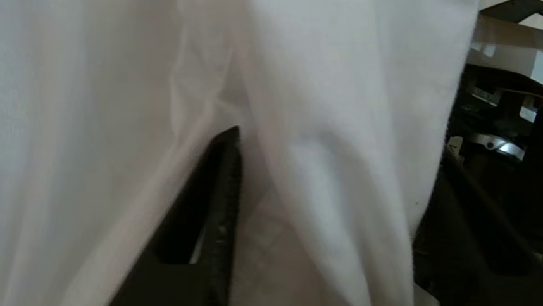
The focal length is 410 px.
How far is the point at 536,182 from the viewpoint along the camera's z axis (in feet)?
1.114

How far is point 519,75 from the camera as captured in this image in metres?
0.510

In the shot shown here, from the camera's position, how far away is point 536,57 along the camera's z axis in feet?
1.678

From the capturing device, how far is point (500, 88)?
1.808ft

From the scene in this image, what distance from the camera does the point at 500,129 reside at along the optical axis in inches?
21.98

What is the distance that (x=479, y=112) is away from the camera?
1.862 ft

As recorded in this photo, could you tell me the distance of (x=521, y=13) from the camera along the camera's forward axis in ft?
1.756

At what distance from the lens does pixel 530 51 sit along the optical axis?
1.677 ft
